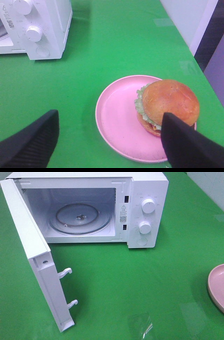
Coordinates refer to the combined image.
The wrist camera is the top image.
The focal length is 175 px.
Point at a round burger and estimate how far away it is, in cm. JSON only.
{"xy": [167, 105], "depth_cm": 31.0}
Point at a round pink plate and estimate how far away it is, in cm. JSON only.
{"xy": [115, 120], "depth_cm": 39.1}
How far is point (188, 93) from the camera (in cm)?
32.8
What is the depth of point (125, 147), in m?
0.351
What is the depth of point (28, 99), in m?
0.437
